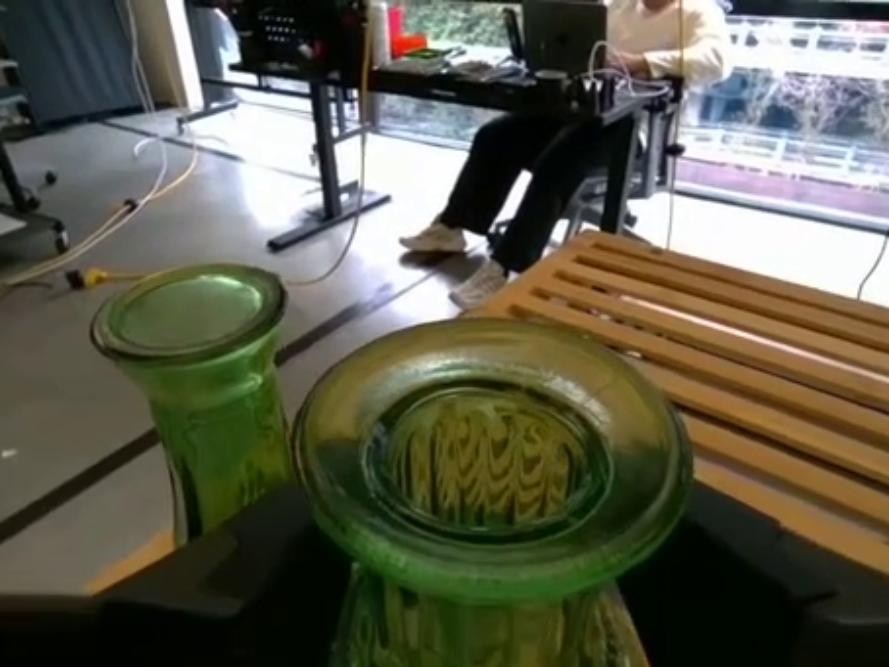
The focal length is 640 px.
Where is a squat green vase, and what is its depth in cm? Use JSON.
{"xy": [496, 466], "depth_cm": 8.0}
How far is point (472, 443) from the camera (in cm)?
8.2
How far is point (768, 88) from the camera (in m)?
2.82
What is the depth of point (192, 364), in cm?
11.4
